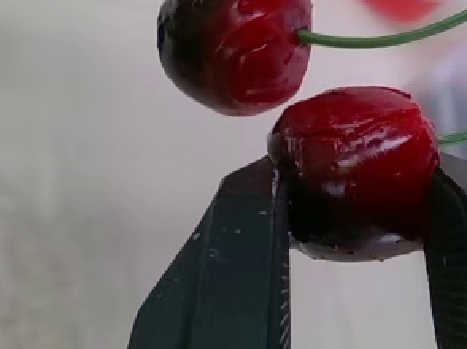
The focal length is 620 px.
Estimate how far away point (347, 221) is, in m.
0.088
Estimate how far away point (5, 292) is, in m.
0.278
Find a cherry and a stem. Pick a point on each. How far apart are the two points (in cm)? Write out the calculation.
Cherry: at (234, 51), depth ~ 10.2 cm
Stem: at (307, 38), depth ~ 11.0 cm
Offset across the image ~ 1.2 cm
Depth offset = 11.0 - 10.2 = 0.8 cm
Distance = sqrt(offset across the image**2 + depth offset**2) = sqrt(1.2**2 + 0.8**2) = 1.4 cm
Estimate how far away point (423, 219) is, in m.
0.090
